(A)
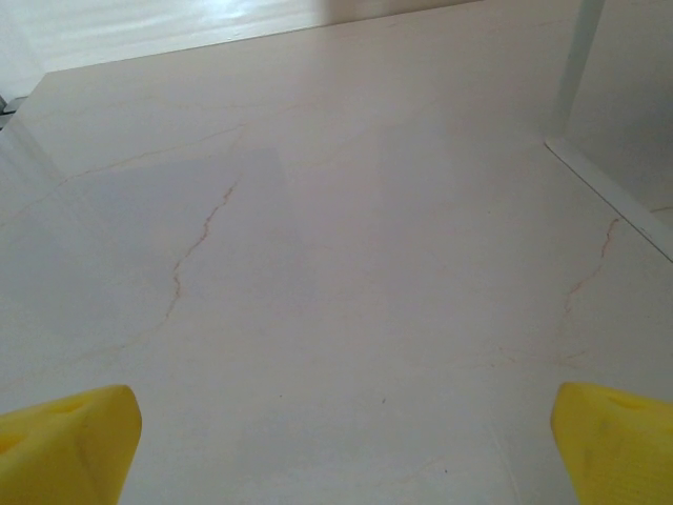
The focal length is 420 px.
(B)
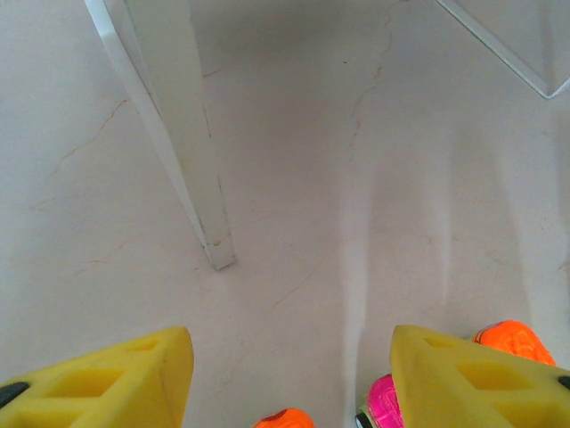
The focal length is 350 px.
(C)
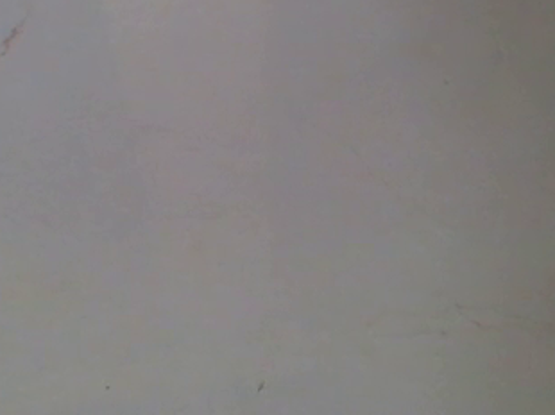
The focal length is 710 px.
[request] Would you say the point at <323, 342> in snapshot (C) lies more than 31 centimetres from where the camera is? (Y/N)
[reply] N
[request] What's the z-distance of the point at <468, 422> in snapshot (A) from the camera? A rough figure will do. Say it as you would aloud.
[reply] Fifteen centimetres
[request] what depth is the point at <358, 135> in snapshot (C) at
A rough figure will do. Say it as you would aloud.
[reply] Twenty-one centimetres
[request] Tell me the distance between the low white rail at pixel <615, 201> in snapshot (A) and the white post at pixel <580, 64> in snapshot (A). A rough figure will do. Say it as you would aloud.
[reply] Seven centimetres
